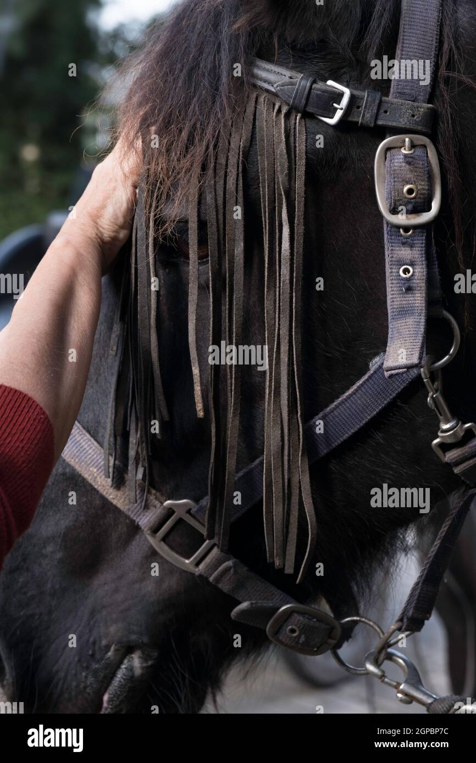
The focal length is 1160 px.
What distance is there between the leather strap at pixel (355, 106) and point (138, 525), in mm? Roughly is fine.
320

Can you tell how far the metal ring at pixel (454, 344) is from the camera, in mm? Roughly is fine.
739

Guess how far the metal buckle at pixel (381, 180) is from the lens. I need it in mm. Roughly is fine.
721

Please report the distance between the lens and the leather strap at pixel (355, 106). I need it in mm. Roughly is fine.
724

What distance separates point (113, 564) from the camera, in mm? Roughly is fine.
822

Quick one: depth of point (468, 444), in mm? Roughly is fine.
755

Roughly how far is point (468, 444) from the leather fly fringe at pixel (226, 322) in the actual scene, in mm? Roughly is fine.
176

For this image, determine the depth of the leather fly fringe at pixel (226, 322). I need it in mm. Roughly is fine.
752

